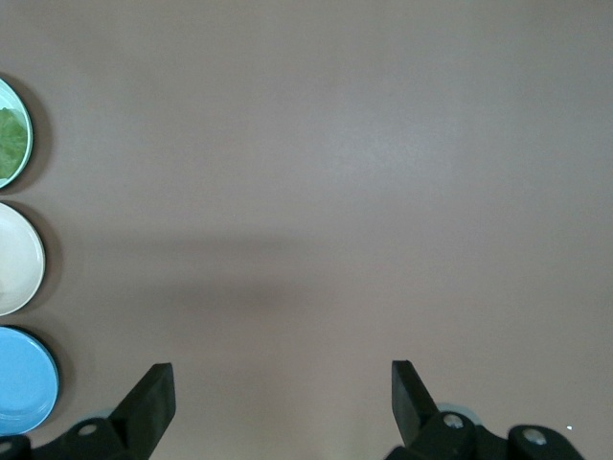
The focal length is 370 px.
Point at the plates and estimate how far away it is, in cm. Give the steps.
Position in the image: (20, 259)
Endpoints: (22, 216), (22, 307)
Size in the image = 307 − 216 = 91 px
True size ≈ 15.1 cm
Depth = focal length × true size ÷ size in the image = 370 × 15.1 ÷ 91 = 61.4 cm
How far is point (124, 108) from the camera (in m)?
0.590
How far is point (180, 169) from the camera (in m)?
0.602
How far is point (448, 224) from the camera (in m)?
0.607
